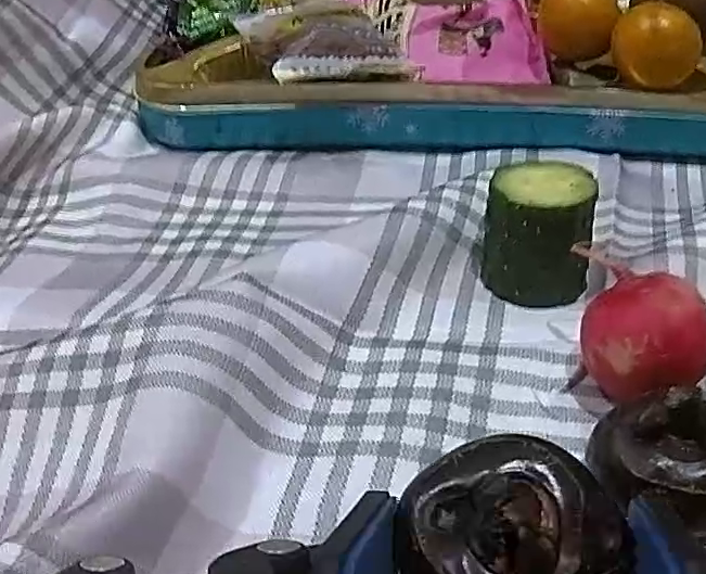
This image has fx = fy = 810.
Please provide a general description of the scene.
A wrinkled white and grey checked cloth covers the surface, with a cut green cylindrical vegetable, a round red vegetable and glossy dark rounded items resting on or above it. At the top, a teal-sided container holds wrapped items, a pink packet and round orange items. Blue gripper jaws are visible at the bottom edge, on either side of one of the dark items.

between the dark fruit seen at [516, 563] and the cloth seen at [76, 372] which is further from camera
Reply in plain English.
Between the cloth seen at [76, 372] and the dark fruit seen at [516, 563], the one that lies farther from the camera is the cloth.

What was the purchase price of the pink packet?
The photo cannot show that.

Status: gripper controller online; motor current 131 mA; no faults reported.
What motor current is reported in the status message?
The reported motor current is 131 mA.

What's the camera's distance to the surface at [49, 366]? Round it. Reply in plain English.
The surface at [49, 366] appears at a camera distance of 22 centimetres.

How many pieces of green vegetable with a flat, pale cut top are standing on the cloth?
One piece.

